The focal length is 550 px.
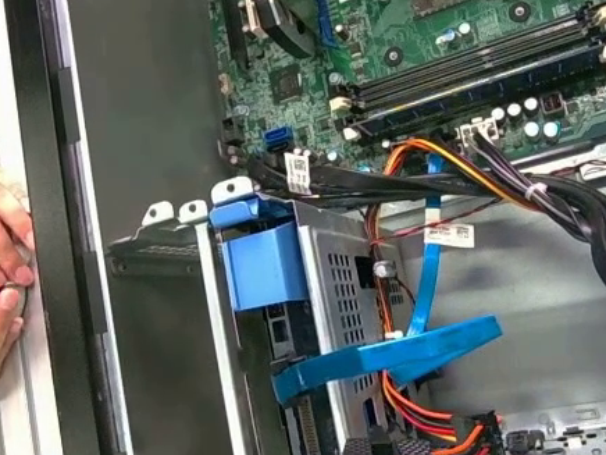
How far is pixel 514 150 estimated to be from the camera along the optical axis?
0.986ft

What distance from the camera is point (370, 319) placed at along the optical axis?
253mm

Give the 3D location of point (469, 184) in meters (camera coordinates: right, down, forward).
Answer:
(0.080, -0.021, 0.262)

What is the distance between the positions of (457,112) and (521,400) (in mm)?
169

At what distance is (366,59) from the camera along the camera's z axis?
0.344 metres

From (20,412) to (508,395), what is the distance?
0.392 meters

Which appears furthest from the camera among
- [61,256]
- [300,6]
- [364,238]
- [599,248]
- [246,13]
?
[246,13]

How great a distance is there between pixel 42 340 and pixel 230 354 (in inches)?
12.61

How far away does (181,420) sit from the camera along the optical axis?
0.847ft

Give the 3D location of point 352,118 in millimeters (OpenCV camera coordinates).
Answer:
(30, -64, 327)

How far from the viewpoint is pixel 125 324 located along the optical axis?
0.253 meters

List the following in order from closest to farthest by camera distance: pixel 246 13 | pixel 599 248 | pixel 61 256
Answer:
pixel 599 248, pixel 61 256, pixel 246 13

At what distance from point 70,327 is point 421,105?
0.201m

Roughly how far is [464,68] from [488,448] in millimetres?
215

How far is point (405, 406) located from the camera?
23.2 centimetres

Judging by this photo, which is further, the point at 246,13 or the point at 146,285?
the point at 246,13

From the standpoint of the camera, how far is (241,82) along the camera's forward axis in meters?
0.382

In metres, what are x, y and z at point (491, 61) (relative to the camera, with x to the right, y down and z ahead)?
(0.105, -0.092, 0.303)

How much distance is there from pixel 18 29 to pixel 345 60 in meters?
0.183

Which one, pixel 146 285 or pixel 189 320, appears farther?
pixel 189 320

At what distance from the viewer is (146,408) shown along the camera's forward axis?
9.39 inches

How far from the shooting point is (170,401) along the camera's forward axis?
256 mm

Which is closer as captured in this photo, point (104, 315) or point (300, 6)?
point (104, 315)
